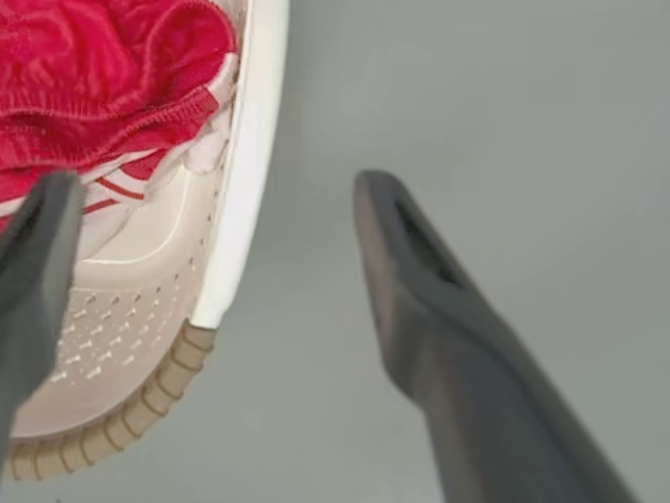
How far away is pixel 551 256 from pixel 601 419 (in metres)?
0.09

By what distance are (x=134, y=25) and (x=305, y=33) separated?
9.5 cm

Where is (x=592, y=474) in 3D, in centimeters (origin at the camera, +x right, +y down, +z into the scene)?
(2.3, 2.0, 7.3)

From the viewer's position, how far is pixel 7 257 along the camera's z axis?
0.10 m

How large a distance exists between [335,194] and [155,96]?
0.11m

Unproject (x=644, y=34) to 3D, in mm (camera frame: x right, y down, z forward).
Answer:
(157, -113, 376)

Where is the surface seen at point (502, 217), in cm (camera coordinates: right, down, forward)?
(8.5, -2.0, 38.4)

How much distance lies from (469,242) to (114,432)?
0.716 ft

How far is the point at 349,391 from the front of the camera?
0.39 m

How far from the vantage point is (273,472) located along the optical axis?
0.40 m

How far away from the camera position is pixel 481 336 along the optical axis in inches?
3.41

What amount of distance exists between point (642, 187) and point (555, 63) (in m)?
0.08

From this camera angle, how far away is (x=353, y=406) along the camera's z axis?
1.295 feet

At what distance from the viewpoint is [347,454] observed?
0.40m

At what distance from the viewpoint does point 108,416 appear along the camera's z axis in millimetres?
242

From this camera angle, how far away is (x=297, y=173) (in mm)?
375

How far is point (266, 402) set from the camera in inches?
15.40
